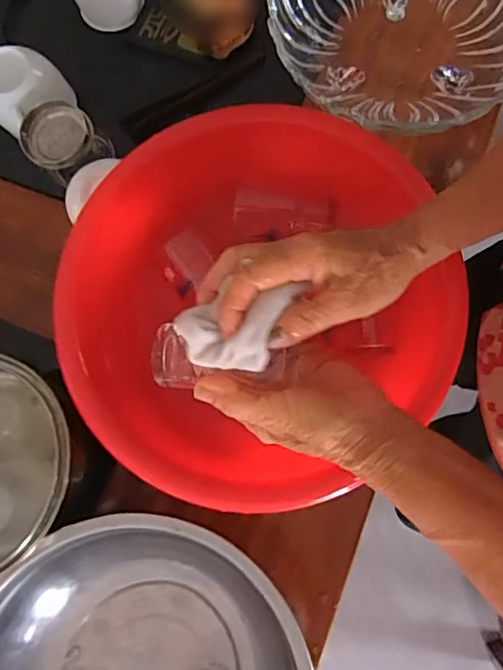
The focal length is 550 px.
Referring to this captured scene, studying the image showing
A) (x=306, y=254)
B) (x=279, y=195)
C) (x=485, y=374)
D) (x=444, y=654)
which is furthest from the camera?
(x=444, y=654)

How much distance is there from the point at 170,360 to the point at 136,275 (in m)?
0.112

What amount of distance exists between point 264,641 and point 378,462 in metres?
0.225

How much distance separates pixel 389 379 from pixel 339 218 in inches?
5.77

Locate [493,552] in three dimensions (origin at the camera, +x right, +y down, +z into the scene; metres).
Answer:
(0.131, 0.115, 0.296)

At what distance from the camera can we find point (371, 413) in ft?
1.105

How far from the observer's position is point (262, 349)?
12.99 inches

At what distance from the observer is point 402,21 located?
499mm

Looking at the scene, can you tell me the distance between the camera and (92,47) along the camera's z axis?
1.795 ft

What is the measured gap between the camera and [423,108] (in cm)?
46.2

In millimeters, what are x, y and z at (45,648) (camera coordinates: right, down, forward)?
(-155, 238, 483)

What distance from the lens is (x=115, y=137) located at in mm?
537

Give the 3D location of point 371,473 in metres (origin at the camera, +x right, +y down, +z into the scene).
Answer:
(0.072, 0.079, 0.327)

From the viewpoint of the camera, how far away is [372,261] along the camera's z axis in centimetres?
32.2

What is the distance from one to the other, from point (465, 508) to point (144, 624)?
0.310 meters

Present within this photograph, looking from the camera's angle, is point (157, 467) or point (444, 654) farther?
point (444, 654)

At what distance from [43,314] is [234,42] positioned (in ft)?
1.073

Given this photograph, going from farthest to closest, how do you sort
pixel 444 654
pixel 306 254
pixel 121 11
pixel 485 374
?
pixel 444 654 > pixel 121 11 > pixel 485 374 > pixel 306 254

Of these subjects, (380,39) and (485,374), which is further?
(380,39)

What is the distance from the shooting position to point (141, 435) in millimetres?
427

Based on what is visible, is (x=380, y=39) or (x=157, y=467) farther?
(x=380, y=39)

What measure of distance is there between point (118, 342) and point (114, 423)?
0.212ft

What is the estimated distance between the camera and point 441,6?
48.0cm
